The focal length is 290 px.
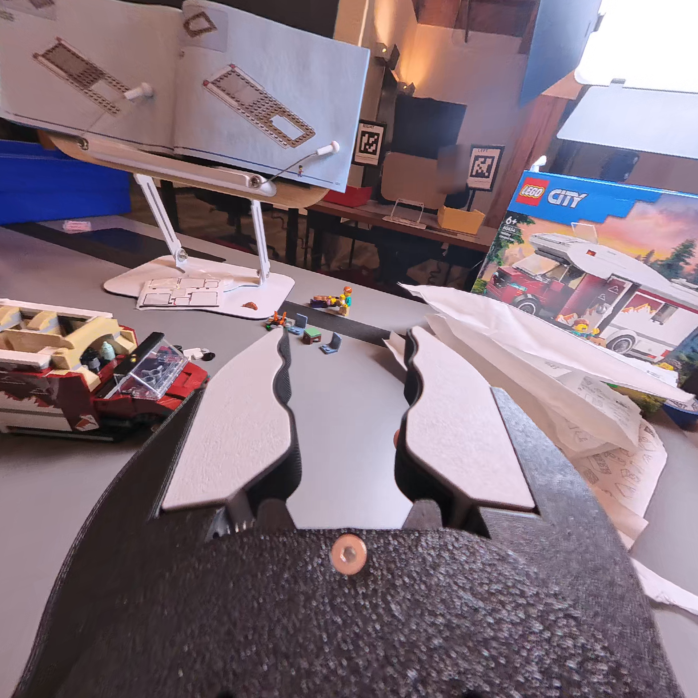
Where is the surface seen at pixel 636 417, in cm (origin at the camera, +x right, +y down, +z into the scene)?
(31.2, 7.4, 31.7)

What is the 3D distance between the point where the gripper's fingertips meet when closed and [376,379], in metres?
0.18

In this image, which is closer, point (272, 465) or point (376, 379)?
point (272, 465)

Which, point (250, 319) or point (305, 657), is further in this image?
point (250, 319)

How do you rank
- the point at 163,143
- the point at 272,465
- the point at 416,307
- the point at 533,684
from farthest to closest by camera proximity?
the point at 416,307
the point at 163,143
the point at 272,465
the point at 533,684

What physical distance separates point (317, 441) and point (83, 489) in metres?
0.15

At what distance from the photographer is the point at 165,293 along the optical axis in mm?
382

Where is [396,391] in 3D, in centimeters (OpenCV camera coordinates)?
(5.0, 4.5, 31.0)

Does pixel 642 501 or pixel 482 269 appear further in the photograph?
pixel 482 269

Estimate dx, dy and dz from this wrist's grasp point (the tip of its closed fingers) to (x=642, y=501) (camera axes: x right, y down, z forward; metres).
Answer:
(0.239, 0.132, 0.093)

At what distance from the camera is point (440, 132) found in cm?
130.4

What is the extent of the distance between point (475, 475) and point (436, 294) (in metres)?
0.28

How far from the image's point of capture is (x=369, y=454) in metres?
0.24

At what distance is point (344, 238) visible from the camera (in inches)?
121.61

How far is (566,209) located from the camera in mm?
359

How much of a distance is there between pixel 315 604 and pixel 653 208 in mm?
457

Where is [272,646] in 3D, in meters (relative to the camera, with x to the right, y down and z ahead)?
(-0.010, 0.041, 0.040)

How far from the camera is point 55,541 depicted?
155mm

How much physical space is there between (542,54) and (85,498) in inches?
23.47

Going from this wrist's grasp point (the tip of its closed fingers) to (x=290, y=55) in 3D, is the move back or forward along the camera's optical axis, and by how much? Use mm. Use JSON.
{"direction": "forward", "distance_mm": 132}

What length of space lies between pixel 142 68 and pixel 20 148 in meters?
0.60

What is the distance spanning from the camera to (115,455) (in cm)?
20.0

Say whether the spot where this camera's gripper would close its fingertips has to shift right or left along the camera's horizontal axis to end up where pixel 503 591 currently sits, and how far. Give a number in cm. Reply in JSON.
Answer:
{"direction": "right", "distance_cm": 2.4}

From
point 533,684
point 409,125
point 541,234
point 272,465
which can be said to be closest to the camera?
point 533,684

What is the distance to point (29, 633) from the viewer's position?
12.7 centimetres

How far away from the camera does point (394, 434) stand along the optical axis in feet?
0.85
